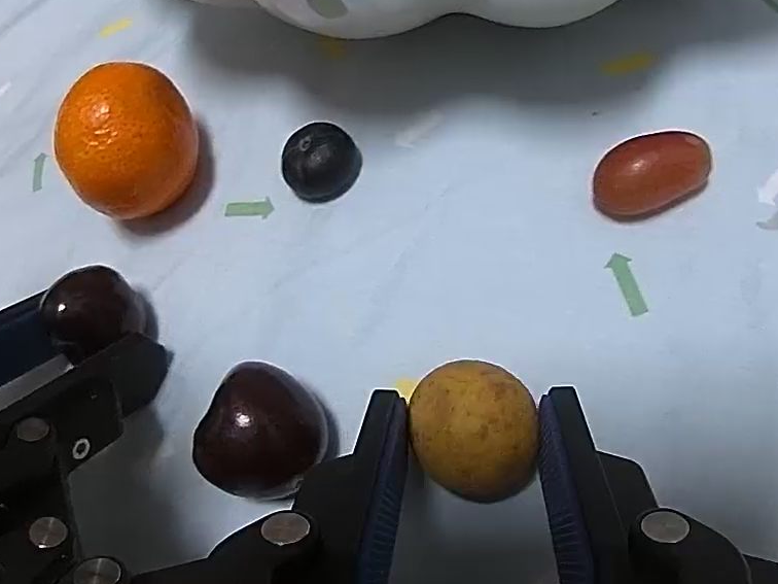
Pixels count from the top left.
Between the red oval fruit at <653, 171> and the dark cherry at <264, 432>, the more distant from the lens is the red oval fruit.
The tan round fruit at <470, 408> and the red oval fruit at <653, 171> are 3 inches apart.
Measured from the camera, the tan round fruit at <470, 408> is 4 inches away.
